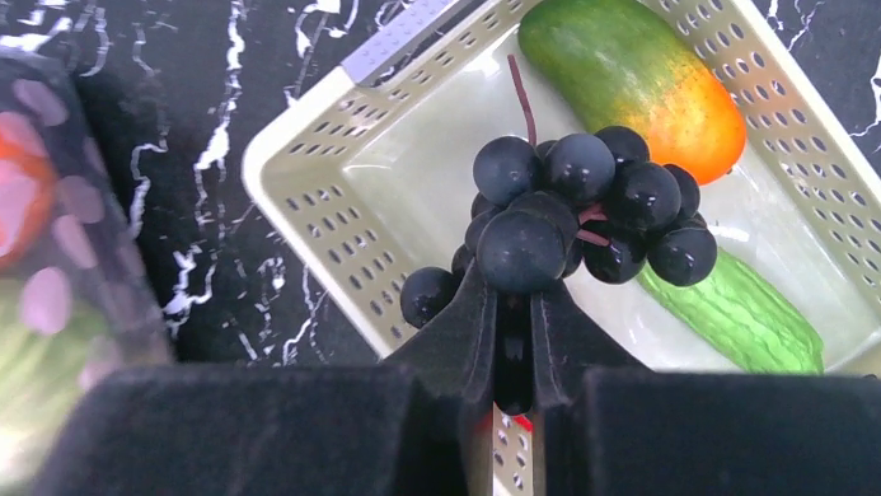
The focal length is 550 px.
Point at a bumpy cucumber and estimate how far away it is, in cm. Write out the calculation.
Location: (734, 308)
Edges: (712, 345), (766, 280)
Apparent span = √((766 − 712)² + (345 − 280)²) = 85 px
Real span ≈ 4.2 cm
Distance = focal length × real span ÷ apparent span = 550 × 4.2 ÷ 85 = 27.2 cm
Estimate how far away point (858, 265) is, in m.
0.28
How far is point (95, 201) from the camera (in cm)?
29.6
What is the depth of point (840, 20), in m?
0.29
